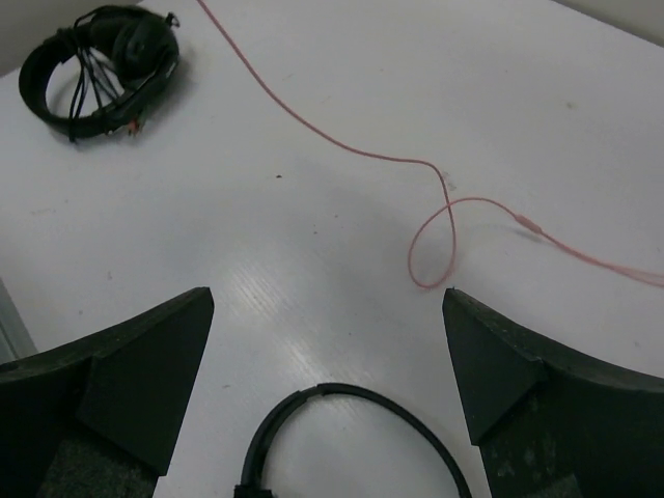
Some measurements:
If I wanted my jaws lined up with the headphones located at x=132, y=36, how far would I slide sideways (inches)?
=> 9.0 to the left
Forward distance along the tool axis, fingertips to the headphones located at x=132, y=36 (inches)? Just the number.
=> 15.0
